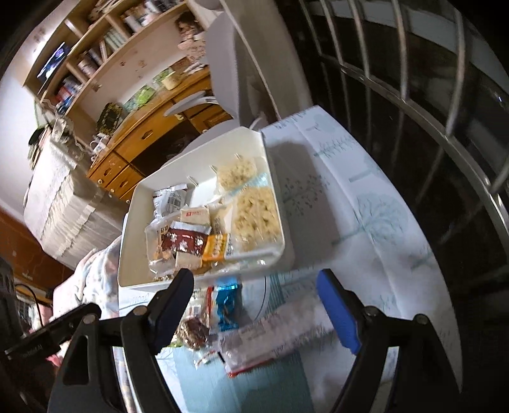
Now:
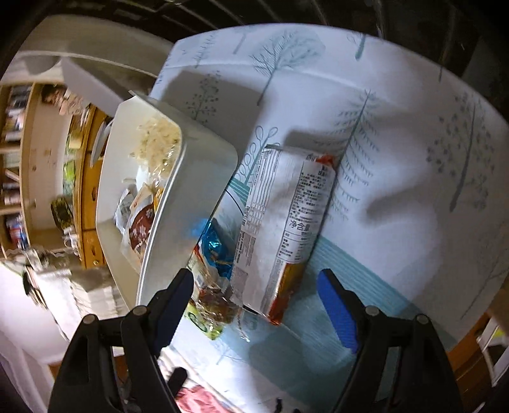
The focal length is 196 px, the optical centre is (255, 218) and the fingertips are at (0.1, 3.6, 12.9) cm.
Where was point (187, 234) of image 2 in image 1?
[214, 280]
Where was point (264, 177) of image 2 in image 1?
[300, 305]
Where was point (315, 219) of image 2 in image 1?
[304, 347]
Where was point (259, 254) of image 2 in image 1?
[260, 341]
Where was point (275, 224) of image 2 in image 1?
[284, 336]
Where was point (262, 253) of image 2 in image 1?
[263, 342]
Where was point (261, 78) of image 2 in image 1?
[349, 225]
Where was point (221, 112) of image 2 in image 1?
[305, 221]
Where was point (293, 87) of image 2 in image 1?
[360, 256]
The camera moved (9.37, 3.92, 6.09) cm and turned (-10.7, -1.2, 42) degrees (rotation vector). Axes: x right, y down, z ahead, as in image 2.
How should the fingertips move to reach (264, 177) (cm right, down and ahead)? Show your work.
In image 1: (300, 305)
Lens distortion: too large to triangulate
Estimated depth: about 15.7 cm
Right of the camera = (x - centre x) * depth / focal length = (264 - 255) * 15.7 / 196 = 0.7 cm
Down from the camera = (y - centre y) * depth / focal length = (177 - 218) * 15.7 / 196 = -3.3 cm
From the fingertips = (right, down, depth) - fingertips = (0.7, -3.3, 15.7) - (0.1, 3.6, 12.9) = (0.6, -6.9, 2.8) cm
Is that point where the fingertips would close? no
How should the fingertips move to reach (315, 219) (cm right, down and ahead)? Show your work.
In image 1: (304, 347)
Lens distortion: too large to triangulate
Estimated depth: about 15.3 cm
Right of the camera = (x - centre x) * depth / focal length = (315 - 255) * 15.3 / 196 = 4.7 cm
Down from the camera = (y - centre y) * depth / focal length = (219 - 218) * 15.3 / 196 = 0.1 cm
From the fingertips = (right, down, depth) - fingertips = (4.7, 0.1, 15.3) - (0.1, 3.6, 12.9) = (4.6, -3.5, 2.4) cm
Is that point where the fingertips would close? no
